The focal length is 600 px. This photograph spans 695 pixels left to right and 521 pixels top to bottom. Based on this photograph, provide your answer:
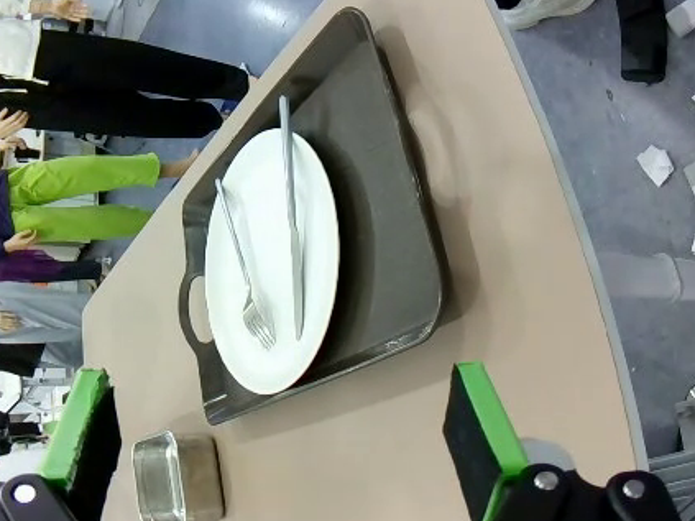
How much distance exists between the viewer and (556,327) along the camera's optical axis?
344 millimetres

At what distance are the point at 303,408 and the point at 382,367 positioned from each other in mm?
121

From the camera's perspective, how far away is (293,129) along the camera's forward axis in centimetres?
58.0

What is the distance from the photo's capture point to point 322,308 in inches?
19.45

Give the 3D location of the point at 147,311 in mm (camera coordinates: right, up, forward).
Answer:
(-320, -84, 916)

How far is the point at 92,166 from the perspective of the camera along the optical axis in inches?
97.79

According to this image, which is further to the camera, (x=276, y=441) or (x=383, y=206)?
(x=276, y=441)

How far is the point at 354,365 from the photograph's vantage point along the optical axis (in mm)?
460

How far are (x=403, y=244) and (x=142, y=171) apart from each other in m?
2.371

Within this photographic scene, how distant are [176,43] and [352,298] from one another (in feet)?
10.711

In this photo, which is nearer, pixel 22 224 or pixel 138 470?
pixel 138 470

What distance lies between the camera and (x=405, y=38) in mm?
465

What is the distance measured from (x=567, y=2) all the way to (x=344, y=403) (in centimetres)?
118.7

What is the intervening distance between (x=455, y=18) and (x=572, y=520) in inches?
15.52

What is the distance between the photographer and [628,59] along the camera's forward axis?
3.821 feet

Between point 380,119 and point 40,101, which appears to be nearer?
point 380,119

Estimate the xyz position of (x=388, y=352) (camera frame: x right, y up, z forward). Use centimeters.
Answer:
(3.0, -6.7, 42.9)

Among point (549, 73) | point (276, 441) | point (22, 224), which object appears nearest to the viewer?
point (276, 441)

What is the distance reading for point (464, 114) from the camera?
1.351ft

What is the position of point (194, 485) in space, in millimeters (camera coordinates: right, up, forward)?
(-172, -264, 642)

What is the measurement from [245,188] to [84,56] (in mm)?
1664

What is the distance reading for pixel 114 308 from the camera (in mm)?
1073

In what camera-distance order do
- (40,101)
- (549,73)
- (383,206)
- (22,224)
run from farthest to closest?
1. (22,224)
2. (40,101)
3. (549,73)
4. (383,206)
